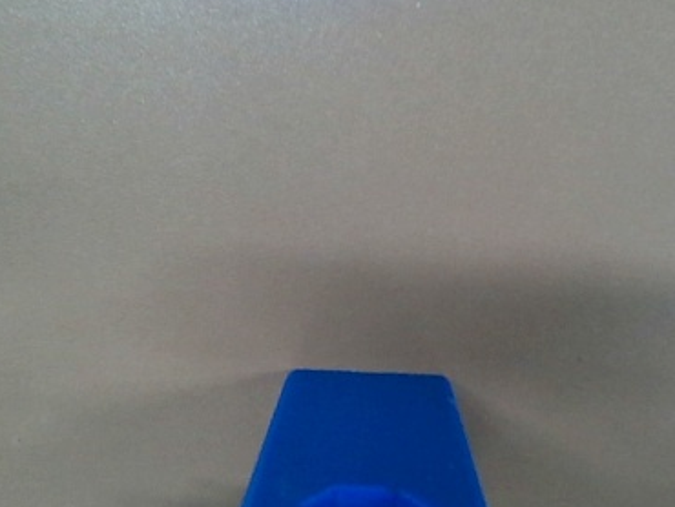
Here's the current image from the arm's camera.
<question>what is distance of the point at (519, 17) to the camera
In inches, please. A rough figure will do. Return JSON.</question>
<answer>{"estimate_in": 7}</answer>
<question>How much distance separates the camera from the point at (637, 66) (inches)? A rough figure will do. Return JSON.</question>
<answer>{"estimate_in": 7}</answer>
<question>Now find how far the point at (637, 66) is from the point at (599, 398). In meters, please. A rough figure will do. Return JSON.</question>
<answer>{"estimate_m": 0.09}</answer>
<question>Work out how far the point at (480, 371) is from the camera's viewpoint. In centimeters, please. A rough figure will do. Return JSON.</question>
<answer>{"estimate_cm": 19}</answer>
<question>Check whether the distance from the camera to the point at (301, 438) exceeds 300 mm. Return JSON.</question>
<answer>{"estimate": false}</answer>
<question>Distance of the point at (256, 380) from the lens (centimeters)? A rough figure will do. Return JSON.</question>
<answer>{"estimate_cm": 20}</answer>
